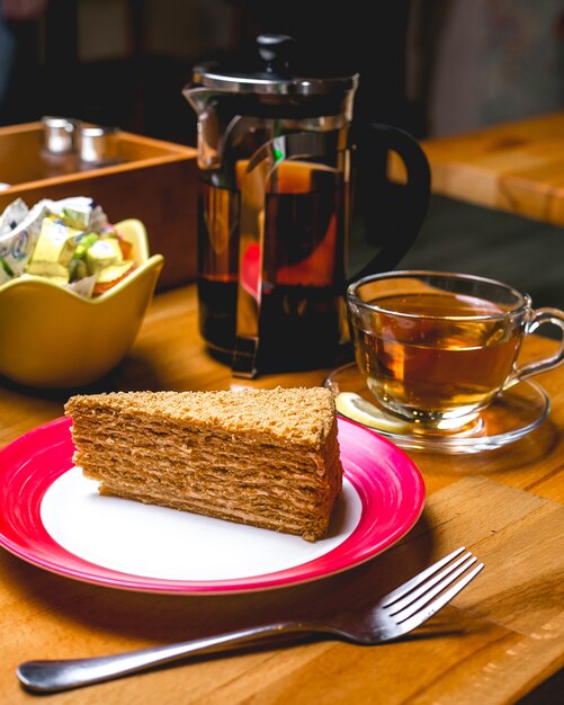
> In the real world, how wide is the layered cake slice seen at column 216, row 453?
It's about 6.1 centimetres across.
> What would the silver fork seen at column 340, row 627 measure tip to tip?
I make the silver fork seen at column 340, row 627 about 21.2 centimetres.
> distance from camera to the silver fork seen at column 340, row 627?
The camera is 68.4 centimetres from the silver fork seen at column 340, row 627.
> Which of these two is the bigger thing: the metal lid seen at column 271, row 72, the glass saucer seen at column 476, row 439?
The glass saucer wins.
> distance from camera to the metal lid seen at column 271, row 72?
Its depth is about 89.9 centimetres.
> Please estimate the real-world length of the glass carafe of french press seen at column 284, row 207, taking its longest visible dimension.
About 20.2 centimetres.
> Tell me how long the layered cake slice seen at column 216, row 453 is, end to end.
Probably 13.4 centimetres.
